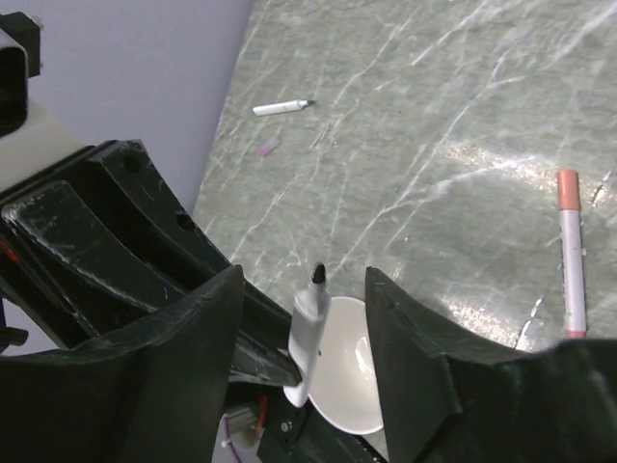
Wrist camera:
- Along the approach axis, how far is the green-tipped pen near <282, 108> ahead of the jaws?
A: 0.179 m B: 0.354 m
- B: 0.354 m
- left/right distance from the fingertips to the red-ended pen near <571, 251>
A: 0.188 m to the right B: 0.188 m to the left
- A: 0.188 m to the right
- For this image, determine the depth of the red-ended pen near <571, 251>.
A: 0.148 m B: 0.270 m C: 0.045 m D: 0.081 m
- B: 0.270 m
